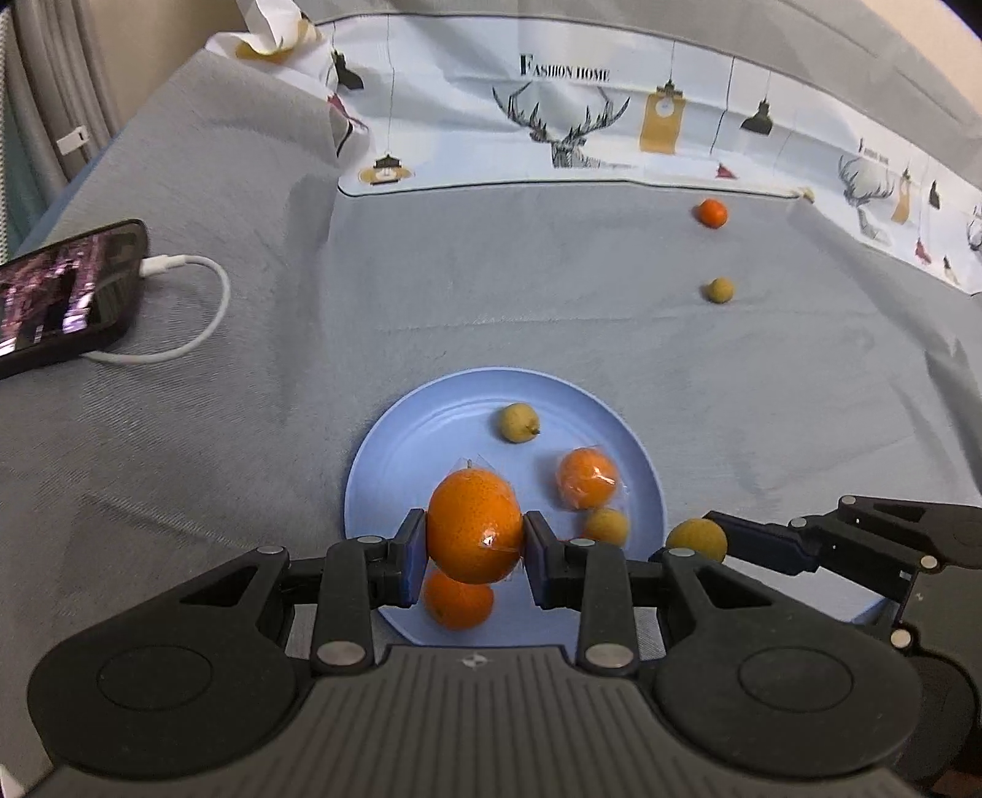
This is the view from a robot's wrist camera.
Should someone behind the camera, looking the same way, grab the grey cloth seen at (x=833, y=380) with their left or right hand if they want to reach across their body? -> left
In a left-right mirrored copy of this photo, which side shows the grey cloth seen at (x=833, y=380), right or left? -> left
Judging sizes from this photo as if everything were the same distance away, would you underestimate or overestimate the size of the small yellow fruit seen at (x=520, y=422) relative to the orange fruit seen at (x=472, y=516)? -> underestimate
